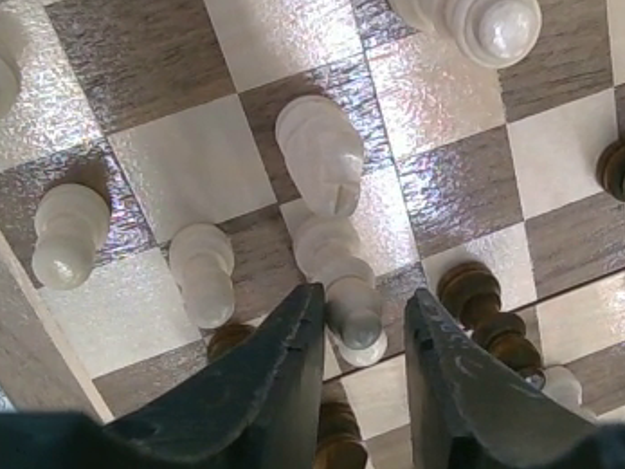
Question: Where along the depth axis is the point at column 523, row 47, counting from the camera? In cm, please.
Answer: The camera is 11.7 centimeters from the point at column 523, row 47.

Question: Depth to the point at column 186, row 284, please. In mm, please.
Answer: 163 millimeters, roughly.

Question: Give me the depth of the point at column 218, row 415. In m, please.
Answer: Looks like 0.080 meters.

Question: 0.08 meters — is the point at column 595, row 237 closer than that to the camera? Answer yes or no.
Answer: No.

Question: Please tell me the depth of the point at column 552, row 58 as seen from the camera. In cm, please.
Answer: 16.9 centimeters, roughly.

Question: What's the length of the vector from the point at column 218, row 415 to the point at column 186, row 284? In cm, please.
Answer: Just about 8.5 centimeters.

